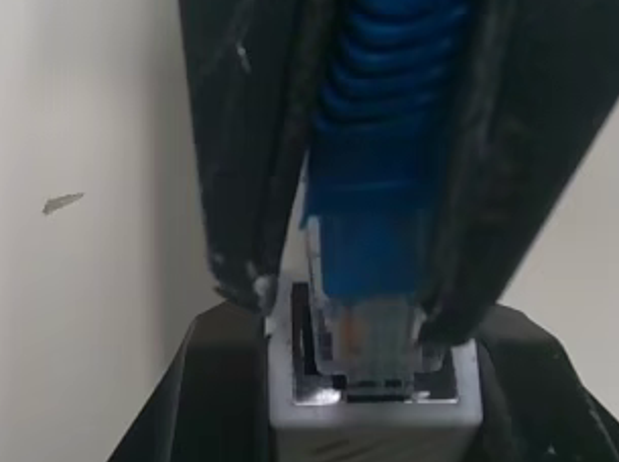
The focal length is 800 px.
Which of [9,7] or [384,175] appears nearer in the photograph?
[384,175]

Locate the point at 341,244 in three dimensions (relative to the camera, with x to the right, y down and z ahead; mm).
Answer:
(2, 1, 62)

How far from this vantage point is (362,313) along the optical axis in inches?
2.62

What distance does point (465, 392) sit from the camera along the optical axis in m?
0.073

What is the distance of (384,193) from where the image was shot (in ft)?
0.201

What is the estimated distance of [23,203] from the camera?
12.6 centimetres

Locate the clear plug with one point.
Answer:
(366, 329)

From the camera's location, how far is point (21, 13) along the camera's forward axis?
0.148 metres

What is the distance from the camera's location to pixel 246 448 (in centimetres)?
6.5

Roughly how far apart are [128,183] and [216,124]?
3.07 inches

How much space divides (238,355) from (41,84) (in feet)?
0.280

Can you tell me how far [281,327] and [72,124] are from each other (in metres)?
0.075

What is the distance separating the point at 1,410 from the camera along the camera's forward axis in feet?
0.354

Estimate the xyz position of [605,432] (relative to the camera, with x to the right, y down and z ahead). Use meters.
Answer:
(0.025, 0.017, 0.069)

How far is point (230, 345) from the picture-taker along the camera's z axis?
0.076 meters

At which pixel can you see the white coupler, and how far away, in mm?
(370, 434), 73 mm

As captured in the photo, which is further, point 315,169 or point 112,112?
point 112,112

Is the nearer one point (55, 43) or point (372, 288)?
point (372, 288)

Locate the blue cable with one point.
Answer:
(402, 19)
